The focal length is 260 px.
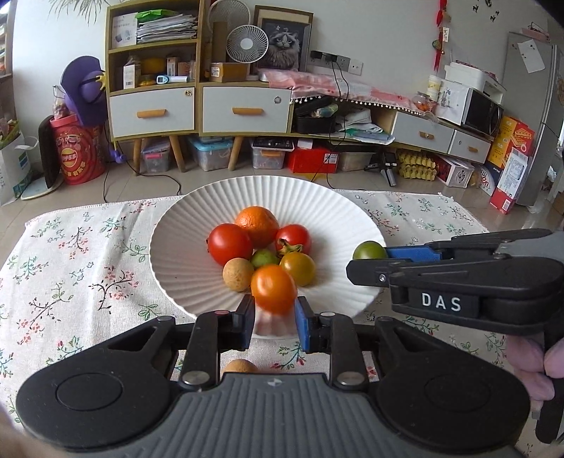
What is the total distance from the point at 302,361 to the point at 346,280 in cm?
7.6

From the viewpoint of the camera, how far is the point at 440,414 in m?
0.039

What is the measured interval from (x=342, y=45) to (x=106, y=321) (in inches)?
58.95

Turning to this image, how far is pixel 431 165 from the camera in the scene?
4.436ft

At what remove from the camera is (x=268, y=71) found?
3.182 feet

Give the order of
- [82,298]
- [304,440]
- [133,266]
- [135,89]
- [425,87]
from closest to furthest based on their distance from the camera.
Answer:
[304,440] → [82,298] → [133,266] → [135,89] → [425,87]

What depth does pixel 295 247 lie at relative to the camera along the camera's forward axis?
229 mm

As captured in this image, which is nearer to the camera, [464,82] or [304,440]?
[304,440]

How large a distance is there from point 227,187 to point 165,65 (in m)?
1.012

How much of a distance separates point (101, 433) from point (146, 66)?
1243 millimetres

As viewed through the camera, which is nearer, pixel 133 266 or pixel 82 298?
pixel 82 298

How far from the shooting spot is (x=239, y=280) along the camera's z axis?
0.646 ft

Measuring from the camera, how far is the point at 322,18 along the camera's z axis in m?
0.951

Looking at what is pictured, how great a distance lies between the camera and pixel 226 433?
0.041m

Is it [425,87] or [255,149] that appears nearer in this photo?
[255,149]

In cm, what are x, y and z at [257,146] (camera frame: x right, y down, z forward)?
(-7.3, -41.8, 111.1)

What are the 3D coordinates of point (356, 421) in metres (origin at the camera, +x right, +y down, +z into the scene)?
(0.017, 0.038, 0.044)

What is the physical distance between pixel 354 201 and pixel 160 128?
90.1 cm

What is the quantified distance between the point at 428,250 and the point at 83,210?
1.319 ft

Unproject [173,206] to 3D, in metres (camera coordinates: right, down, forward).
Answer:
(-0.102, -0.035, 0.252)

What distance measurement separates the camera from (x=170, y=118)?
0.919 metres

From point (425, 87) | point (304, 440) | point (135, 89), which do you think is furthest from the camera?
point (425, 87)

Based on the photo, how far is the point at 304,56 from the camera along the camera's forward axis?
1.078m
